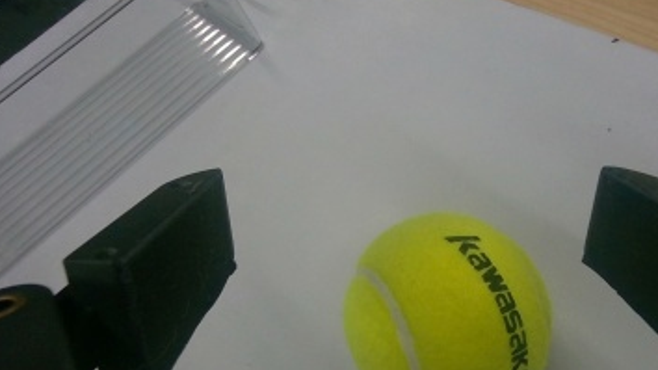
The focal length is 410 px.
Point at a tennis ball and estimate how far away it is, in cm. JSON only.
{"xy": [448, 311], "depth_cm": 10.5}
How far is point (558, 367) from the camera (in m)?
0.151
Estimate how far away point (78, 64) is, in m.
0.317
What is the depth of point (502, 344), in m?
0.105
